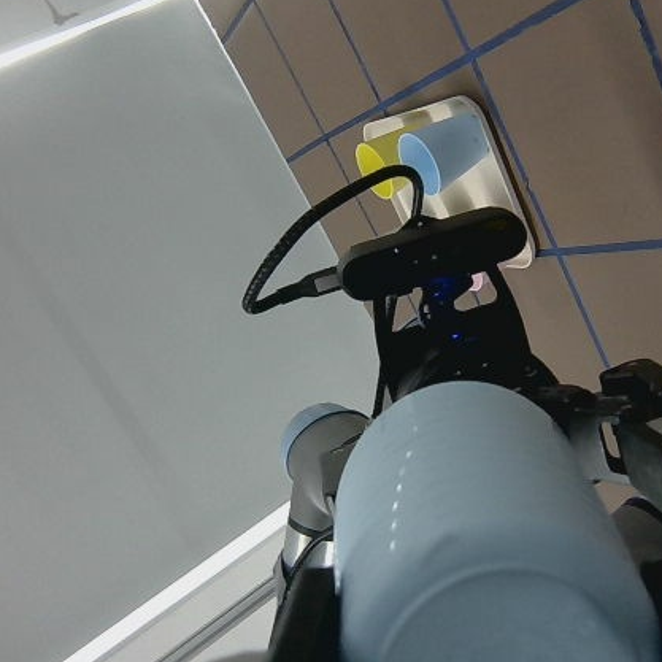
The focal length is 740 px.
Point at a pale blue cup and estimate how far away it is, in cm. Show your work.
Position in the image: (446, 148)
Endpoints: (428, 125), (464, 173)
Apparent size = sqrt((464 - 428)^2 + (173 - 125)^2) = 60 px
Actual size: about 6.7 cm
Distance from the camera = focal length * actual size / apparent size = 740 * 6.7 / 60 = 82.6 cm
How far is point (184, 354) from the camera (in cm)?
202.2
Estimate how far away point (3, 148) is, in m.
1.794
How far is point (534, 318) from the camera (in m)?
0.997
